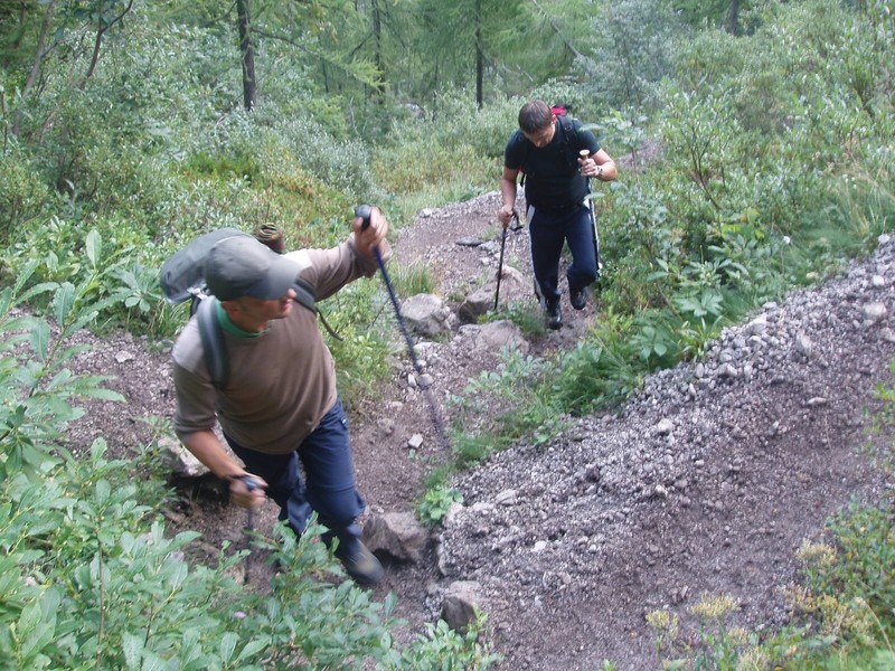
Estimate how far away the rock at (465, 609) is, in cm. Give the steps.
Opposite edges: (462, 580), (462, 632)
Physical span ≈ 27.2 cm
Span in the image = 632 - 580 = 52 px
Focal length ≈ 800 px
Depth = focal length × physical span / span in the image = 800 × 27.2 / 52 = 418.5 cm
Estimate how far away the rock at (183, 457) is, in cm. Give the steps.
Opposite edges: (158, 439), (198, 477)
Physical span ≈ 35.3 cm
Span in the image = √((198 - 158)² + (477 - 439)²) = 55 px
Depth = focal length × physical span / span in the image = 800 × 35.3 / 55 = 513.5 cm
